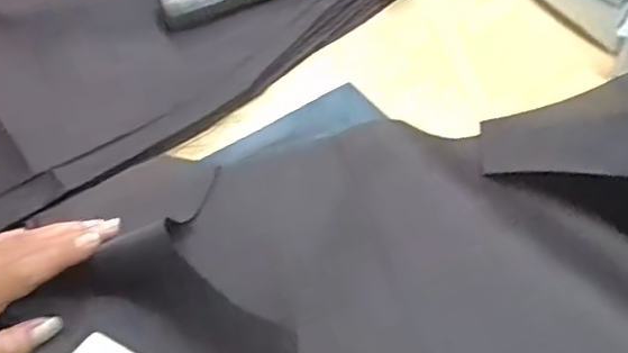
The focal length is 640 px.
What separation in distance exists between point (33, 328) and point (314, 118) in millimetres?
218

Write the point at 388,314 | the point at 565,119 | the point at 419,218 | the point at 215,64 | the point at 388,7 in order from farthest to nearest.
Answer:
the point at 388,7, the point at 215,64, the point at 565,119, the point at 419,218, the point at 388,314

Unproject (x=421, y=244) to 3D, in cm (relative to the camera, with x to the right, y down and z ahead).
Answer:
(6.0, 3.8, 35.6)

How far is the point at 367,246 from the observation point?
0.36m

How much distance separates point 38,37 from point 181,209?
245 millimetres

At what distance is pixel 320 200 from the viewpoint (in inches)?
15.31

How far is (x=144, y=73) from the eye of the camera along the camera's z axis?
497 millimetres

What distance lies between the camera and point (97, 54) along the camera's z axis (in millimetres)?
514

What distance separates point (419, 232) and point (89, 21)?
340 mm

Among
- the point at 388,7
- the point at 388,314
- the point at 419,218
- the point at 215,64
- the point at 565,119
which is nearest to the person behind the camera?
the point at 388,314

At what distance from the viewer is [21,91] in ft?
1.64

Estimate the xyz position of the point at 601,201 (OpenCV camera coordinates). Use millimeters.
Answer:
(168, 15, 372)

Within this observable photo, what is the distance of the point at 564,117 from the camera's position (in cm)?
44.0

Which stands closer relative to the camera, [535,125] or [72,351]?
[72,351]

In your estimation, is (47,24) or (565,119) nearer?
(565,119)

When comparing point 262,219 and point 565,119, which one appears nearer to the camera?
point 262,219

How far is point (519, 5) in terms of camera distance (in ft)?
1.64

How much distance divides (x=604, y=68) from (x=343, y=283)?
27.4 cm

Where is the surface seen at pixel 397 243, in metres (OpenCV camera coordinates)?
(0.047, 0.038, 0.359)

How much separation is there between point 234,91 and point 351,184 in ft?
0.47

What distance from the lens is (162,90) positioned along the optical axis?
18.98 inches

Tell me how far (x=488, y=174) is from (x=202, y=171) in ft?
0.61

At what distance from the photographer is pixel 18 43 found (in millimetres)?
534
